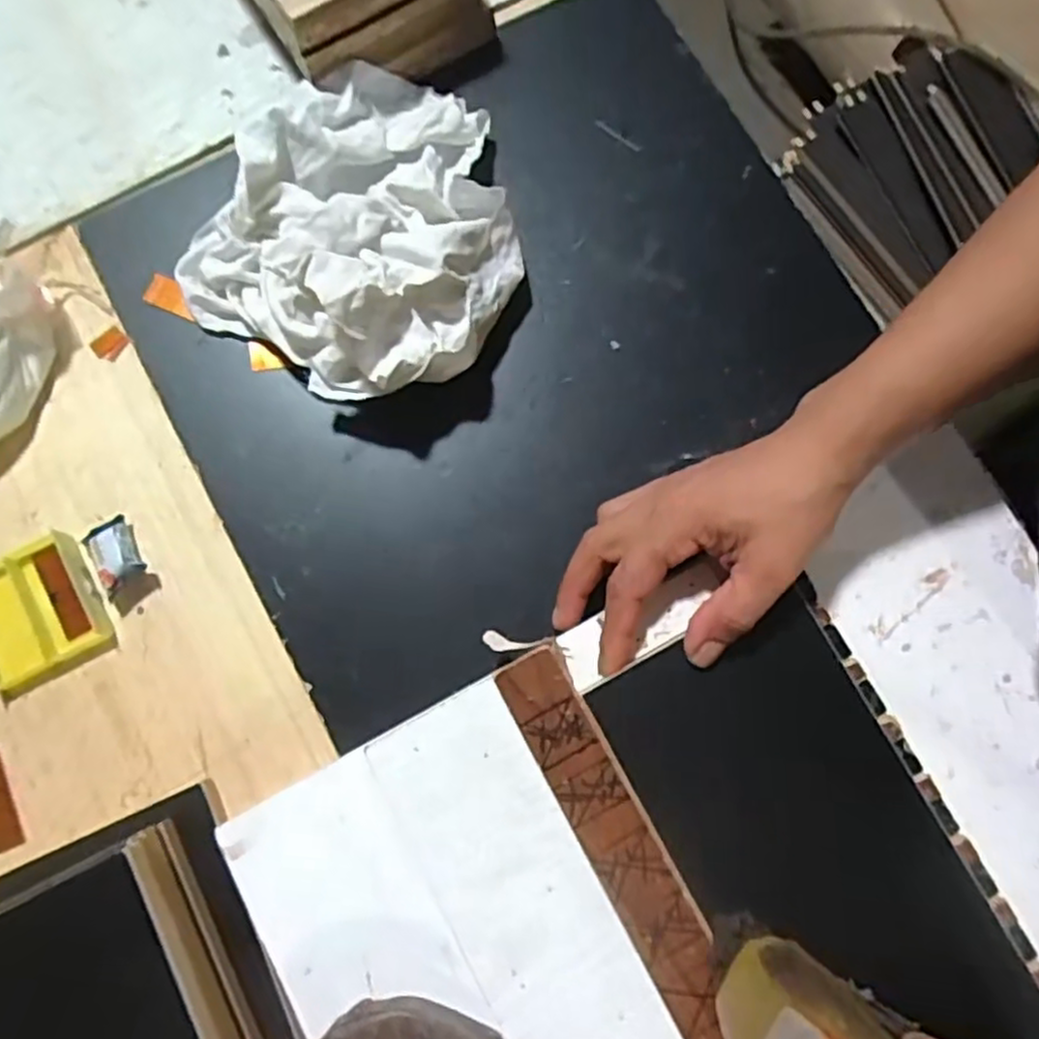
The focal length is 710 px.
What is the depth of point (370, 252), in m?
0.344
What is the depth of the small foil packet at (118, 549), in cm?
37.9
